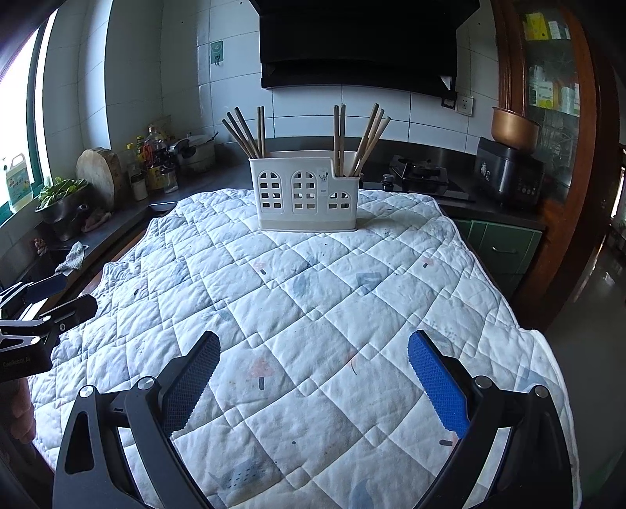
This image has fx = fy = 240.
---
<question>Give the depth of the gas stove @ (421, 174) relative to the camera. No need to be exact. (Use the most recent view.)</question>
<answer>Around 81cm</answer>
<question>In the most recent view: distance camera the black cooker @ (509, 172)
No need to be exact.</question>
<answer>Around 60cm</answer>
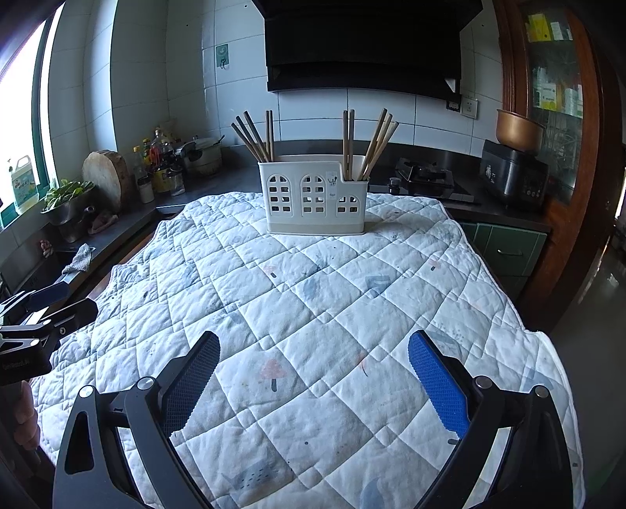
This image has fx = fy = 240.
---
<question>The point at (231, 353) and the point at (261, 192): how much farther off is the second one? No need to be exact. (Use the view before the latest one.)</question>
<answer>Around 18cm</answer>
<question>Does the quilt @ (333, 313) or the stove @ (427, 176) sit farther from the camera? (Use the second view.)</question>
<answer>The stove</answer>
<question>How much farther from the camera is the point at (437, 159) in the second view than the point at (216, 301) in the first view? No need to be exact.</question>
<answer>68cm</answer>
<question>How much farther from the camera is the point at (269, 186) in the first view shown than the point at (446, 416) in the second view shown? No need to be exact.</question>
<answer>34cm</answer>
